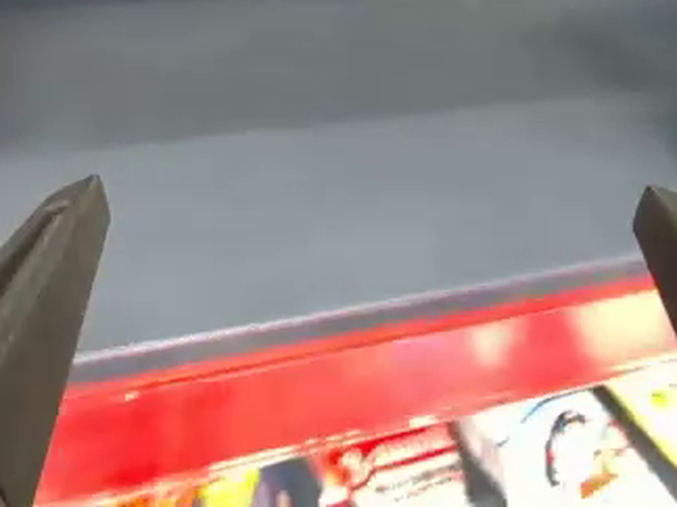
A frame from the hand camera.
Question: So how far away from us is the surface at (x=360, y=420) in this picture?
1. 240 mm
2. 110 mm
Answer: 1

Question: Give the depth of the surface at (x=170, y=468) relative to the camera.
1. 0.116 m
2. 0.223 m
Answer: 2

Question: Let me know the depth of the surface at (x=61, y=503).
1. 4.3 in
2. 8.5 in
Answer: 2

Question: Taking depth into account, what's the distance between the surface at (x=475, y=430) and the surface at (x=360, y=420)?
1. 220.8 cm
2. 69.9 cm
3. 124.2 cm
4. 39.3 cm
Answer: 4

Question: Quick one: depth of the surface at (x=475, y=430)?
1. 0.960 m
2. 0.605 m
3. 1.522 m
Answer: 2

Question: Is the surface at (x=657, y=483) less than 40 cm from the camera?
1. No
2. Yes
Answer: 1

